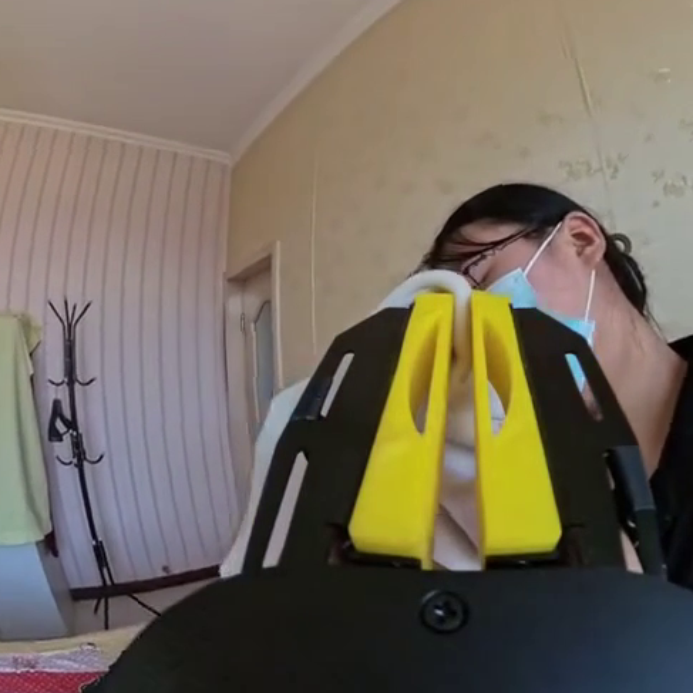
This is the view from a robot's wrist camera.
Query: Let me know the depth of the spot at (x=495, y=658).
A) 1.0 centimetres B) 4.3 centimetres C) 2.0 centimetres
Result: B
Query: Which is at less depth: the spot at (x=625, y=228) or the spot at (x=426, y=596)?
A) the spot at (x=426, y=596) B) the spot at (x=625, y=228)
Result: A
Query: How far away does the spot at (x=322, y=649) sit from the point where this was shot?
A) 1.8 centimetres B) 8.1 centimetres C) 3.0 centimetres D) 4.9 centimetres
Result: D
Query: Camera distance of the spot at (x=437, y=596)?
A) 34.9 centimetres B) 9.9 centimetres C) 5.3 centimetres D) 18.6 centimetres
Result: C
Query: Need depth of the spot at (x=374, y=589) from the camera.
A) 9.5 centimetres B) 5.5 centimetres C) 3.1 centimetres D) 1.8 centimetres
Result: B
